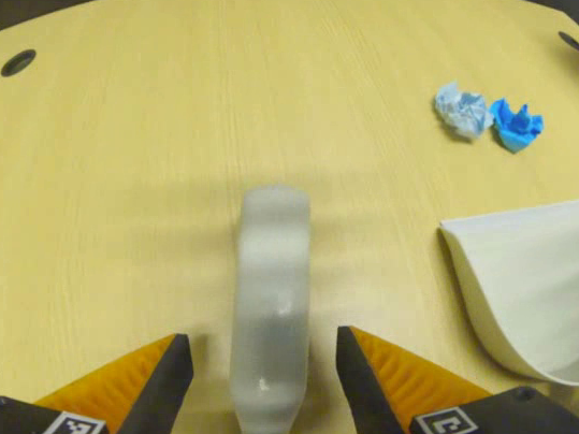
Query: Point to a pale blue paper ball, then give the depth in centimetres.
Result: (462, 111), 24.9 centimetres
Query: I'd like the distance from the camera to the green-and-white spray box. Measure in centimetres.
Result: can't see any green-and-white spray box
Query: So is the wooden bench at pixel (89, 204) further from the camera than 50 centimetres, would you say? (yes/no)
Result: no
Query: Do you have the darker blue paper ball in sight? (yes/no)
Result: yes
